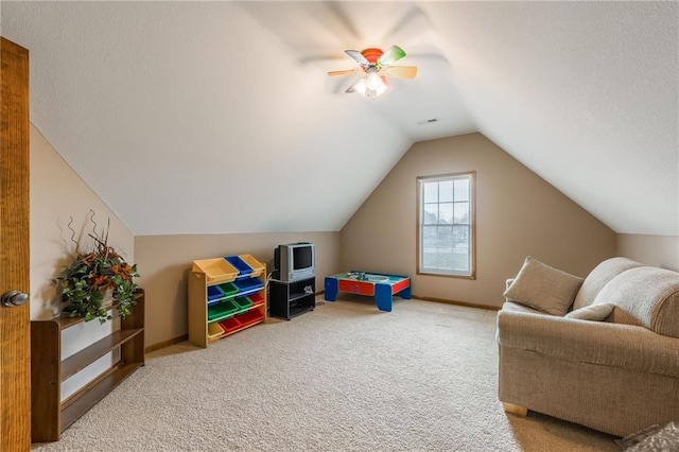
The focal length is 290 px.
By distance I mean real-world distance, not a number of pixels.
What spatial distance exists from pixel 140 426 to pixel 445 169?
4630 millimetres

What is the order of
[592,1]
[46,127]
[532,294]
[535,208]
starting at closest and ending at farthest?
[592,1], [46,127], [532,294], [535,208]

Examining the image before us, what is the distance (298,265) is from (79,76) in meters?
2.96

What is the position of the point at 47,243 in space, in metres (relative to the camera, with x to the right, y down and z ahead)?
(-2.00, 0.12, 2.00)

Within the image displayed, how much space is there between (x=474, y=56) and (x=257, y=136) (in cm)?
197

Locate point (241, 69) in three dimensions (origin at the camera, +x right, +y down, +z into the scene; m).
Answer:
(-0.76, -1.21, 2.26)

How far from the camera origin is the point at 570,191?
3576mm

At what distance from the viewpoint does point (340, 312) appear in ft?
14.0

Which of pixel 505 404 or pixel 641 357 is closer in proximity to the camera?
pixel 641 357

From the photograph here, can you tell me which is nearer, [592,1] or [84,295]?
[592,1]

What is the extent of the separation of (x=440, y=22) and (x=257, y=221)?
3.05 meters

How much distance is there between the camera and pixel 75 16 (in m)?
1.55

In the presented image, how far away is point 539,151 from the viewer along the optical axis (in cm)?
305

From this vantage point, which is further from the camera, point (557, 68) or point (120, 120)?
point (120, 120)

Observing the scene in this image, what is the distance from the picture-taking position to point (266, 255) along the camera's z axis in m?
4.34

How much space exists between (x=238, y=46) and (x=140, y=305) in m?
2.30

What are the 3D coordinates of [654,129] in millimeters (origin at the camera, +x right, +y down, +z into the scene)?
(1680, -513, 1560)

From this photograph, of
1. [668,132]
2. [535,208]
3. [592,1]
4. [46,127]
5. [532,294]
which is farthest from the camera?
[535,208]

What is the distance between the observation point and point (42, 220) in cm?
197

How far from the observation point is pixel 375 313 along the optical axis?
417 centimetres

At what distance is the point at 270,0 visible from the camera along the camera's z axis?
183cm

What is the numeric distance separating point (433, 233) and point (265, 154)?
3.05m

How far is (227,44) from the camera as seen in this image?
2.04 m
